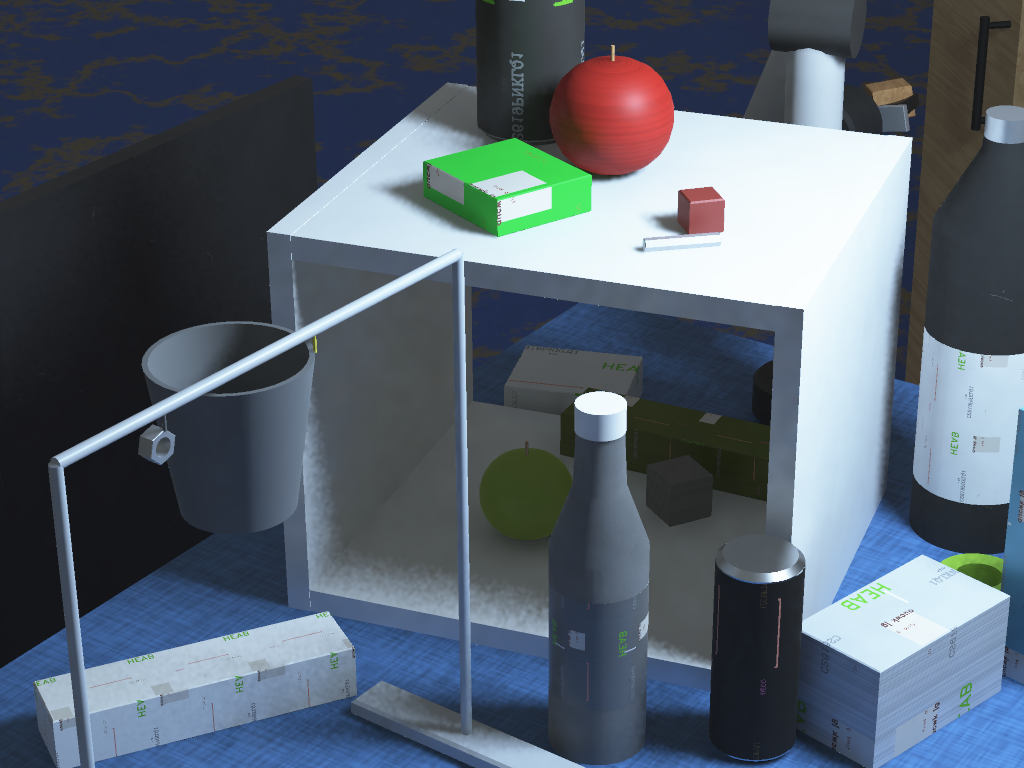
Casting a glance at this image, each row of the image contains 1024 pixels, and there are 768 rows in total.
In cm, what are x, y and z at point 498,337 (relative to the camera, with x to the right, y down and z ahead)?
(-2.1, -7.3, 363.7)

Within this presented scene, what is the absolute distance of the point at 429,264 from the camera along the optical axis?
126.3 centimetres

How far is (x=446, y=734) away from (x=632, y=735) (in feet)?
0.37

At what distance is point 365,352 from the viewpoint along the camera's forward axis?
1.59m

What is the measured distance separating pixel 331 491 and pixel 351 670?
0.497 ft

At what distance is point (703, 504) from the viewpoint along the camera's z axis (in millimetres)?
1643

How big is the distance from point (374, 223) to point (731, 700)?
0.37 meters

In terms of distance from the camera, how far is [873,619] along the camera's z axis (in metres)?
1.43

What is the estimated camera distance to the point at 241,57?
4.87 m

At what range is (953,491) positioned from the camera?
1619mm

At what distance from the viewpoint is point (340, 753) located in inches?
56.17

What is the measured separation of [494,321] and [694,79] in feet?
4.02

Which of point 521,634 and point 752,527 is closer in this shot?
point 521,634

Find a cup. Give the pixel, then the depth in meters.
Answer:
[234, 433], 1.171 meters

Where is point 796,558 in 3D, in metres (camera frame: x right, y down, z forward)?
(0.167, 0.103, 1.370)

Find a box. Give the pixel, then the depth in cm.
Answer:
[900,660], 138.5 cm

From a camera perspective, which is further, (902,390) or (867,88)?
(867,88)

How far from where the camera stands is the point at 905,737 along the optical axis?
4.654 ft

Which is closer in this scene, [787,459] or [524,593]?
[787,459]
